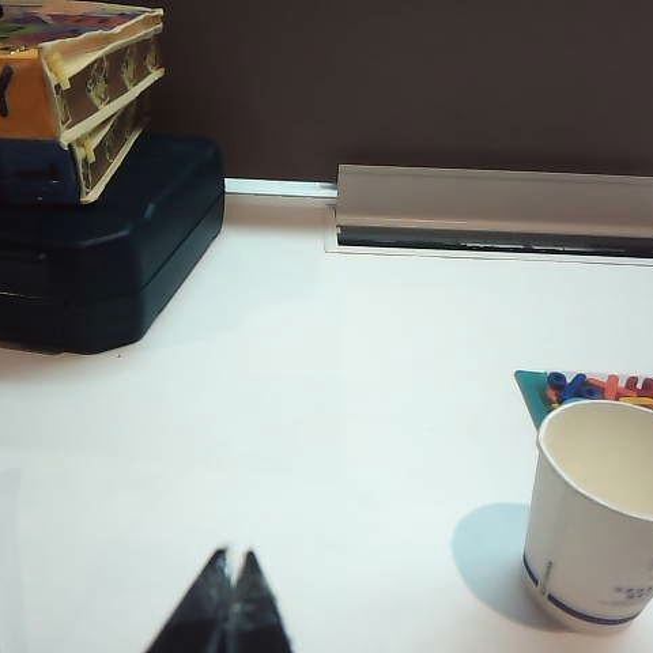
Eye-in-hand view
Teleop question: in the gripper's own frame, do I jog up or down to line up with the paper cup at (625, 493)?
Down
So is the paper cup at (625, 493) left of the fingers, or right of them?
Right
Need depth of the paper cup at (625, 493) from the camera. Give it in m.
0.296 m
